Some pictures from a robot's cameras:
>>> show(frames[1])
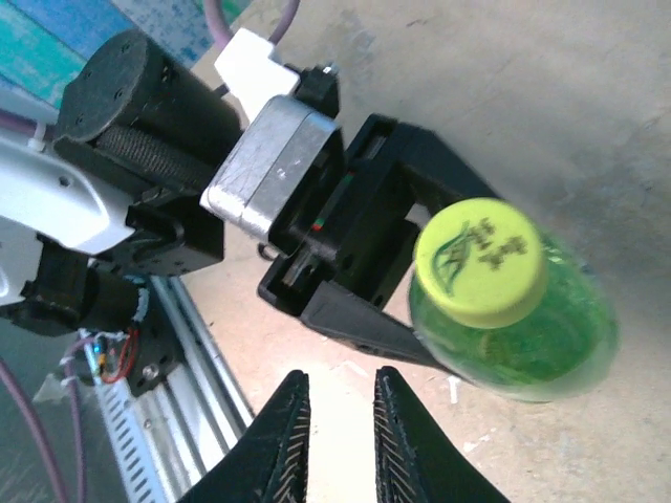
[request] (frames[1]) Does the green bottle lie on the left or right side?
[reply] right
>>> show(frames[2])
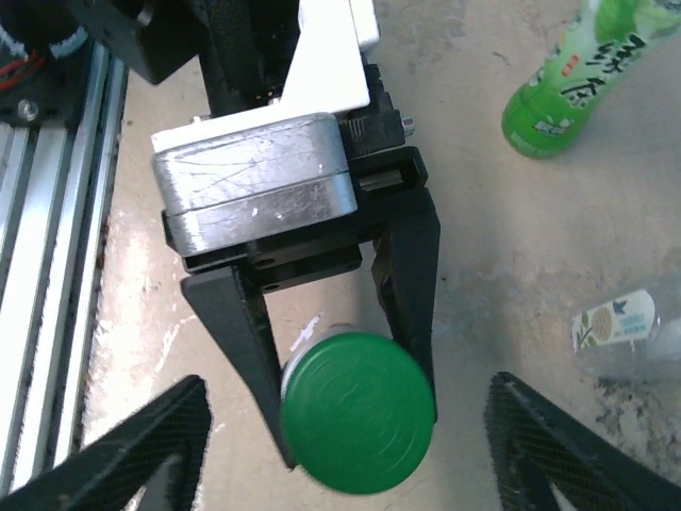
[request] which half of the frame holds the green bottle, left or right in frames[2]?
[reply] right
